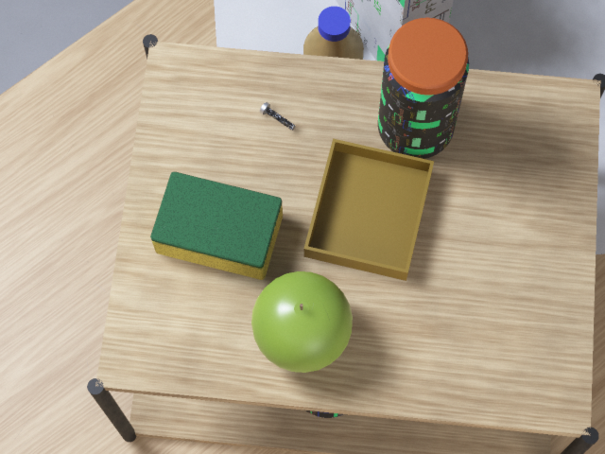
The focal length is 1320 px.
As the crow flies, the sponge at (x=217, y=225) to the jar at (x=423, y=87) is 0.7 feet.
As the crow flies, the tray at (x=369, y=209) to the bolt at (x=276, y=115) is 0.4 feet.
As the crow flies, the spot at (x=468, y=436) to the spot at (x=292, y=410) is 0.6 feet.
